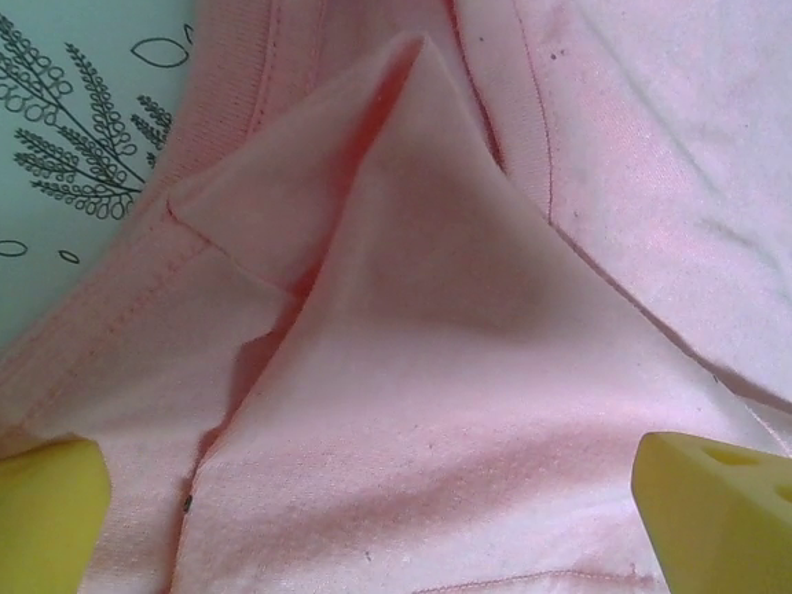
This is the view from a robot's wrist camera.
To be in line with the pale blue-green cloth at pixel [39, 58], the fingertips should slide 2 in to the left.
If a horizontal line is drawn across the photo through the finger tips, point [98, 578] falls below it.
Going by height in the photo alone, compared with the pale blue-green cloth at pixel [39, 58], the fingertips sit lower.
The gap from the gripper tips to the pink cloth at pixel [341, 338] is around 1 in.
